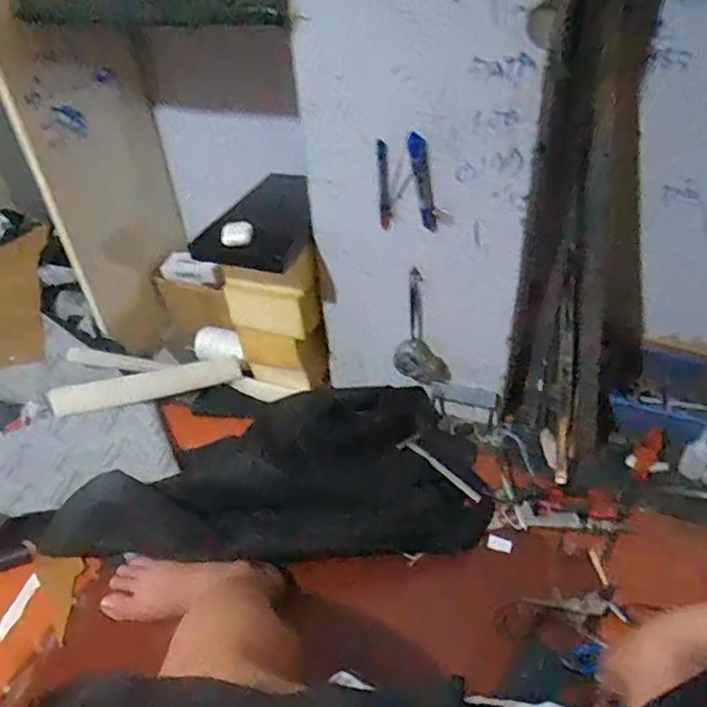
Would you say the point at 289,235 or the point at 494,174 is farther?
the point at 289,235

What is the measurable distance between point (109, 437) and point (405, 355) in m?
0.529

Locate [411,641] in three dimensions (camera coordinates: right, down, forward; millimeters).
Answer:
(73, 360, 756)

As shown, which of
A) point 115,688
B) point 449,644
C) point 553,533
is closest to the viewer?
point 115,688

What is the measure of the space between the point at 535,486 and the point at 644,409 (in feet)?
0.765

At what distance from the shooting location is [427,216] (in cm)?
87.3

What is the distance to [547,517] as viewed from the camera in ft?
2.928

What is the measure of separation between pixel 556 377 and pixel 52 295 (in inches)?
37.76

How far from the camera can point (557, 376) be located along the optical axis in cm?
102.4

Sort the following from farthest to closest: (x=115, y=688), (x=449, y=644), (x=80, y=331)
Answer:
(x=80, y=331), (x=449, y=644), (x=115, y=688)

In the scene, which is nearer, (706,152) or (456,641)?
(456,641)

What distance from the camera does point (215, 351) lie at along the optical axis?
117.3 cm

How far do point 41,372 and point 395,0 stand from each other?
0.893 meters

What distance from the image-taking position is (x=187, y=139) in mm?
1192

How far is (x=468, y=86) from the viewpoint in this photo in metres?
0.749

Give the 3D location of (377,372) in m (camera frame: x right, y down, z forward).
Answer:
(0.044, 0.035, 1.095)

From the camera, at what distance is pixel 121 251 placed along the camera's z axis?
1.176 meters

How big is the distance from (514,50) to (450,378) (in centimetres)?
51.6

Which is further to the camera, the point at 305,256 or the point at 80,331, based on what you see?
the point at 80,331

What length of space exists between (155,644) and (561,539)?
573 mm

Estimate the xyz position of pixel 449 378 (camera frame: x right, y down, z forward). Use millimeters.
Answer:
(164, 43, 1034)

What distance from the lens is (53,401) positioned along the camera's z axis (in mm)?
1086

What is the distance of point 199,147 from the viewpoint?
1199 mm
